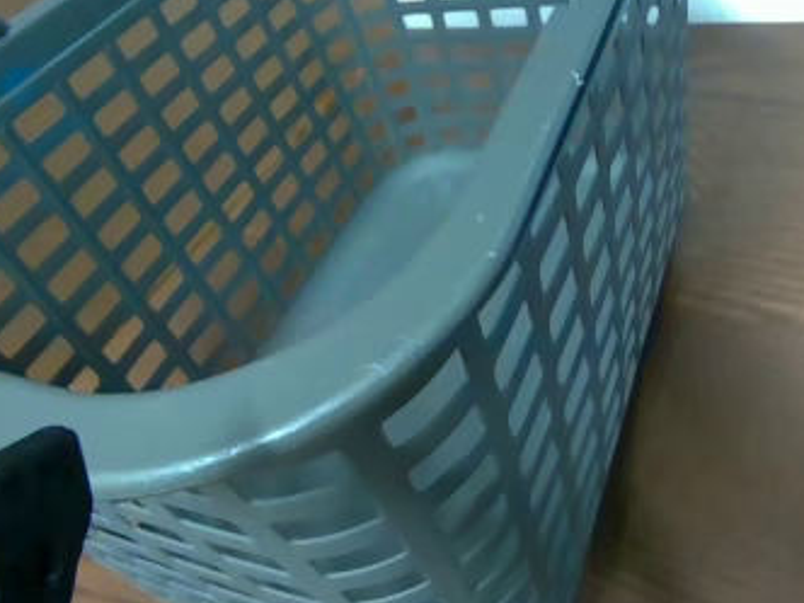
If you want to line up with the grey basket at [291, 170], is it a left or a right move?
Left.
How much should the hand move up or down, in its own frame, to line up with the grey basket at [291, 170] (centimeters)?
Down by 14 cm.
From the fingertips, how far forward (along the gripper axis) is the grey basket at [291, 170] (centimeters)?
About 39 cm.
